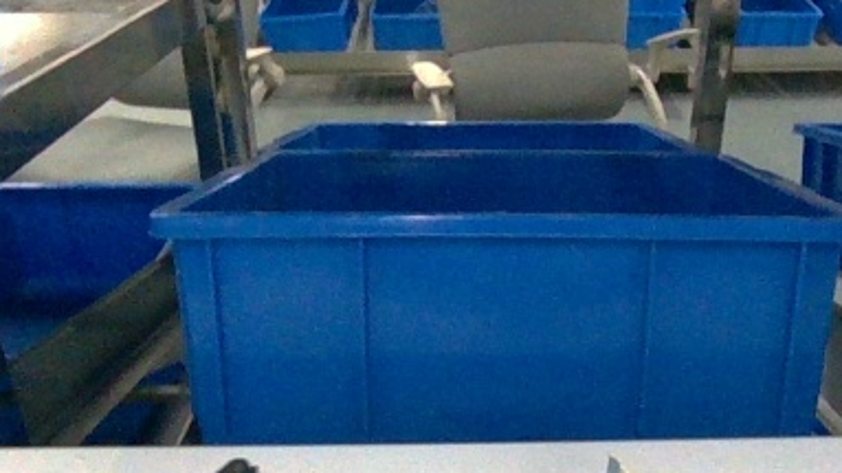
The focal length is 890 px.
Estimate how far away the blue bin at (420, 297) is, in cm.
60.0
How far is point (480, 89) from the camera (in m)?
1.785
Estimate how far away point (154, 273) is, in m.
0.964
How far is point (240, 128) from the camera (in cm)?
118.6
